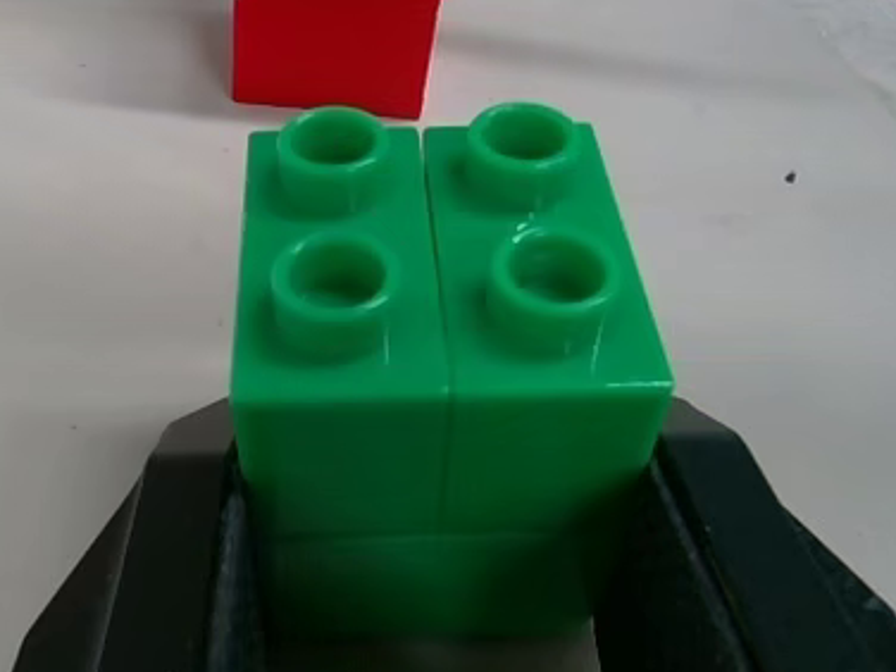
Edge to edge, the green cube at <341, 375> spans 16 mm.
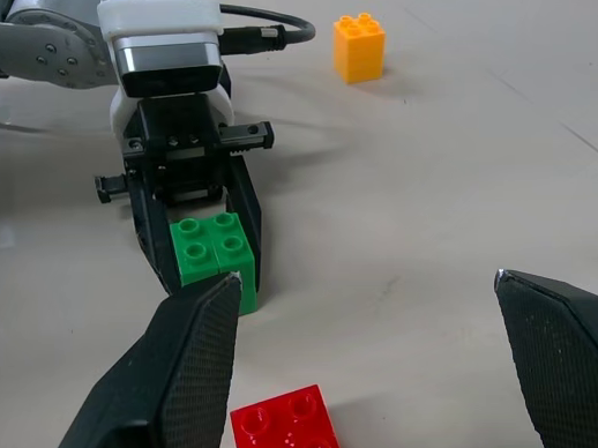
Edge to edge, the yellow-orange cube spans 38 mm.
